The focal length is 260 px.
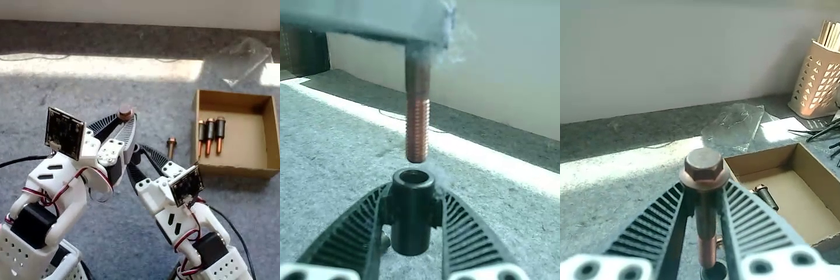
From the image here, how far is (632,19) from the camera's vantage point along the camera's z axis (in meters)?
0.422

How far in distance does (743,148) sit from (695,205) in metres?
0.373

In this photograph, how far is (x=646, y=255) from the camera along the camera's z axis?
0.086 m

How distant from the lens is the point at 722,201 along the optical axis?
0.351ft

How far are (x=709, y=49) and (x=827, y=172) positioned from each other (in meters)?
0.311

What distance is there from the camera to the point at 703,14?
466 mm

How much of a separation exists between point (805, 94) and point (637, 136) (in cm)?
38.1

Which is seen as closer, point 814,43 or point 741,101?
point 814,43

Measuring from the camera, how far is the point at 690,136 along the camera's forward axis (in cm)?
49.3

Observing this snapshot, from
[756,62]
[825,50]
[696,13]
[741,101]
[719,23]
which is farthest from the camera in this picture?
[741,101]

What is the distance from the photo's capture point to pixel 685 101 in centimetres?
56.5

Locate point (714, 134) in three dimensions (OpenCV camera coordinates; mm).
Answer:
(29, -11, 506)

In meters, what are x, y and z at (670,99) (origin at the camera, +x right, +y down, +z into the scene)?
(-0.061, -0.083, 0.547)

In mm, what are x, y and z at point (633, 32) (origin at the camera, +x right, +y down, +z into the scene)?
(-107, -175, 435)

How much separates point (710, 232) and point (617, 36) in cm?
39.3

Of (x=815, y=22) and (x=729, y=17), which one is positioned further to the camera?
(x=815, y=22)

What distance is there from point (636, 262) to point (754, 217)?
0.043 meters

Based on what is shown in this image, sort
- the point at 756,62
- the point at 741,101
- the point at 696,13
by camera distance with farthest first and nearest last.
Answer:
the point at 741,101, the point at 756,62, the point at 696,13

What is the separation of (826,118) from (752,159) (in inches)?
12.76

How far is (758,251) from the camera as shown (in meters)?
0.083

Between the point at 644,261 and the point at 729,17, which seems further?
the point at 729,17

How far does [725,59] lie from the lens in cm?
54.5

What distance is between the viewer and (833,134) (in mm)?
564
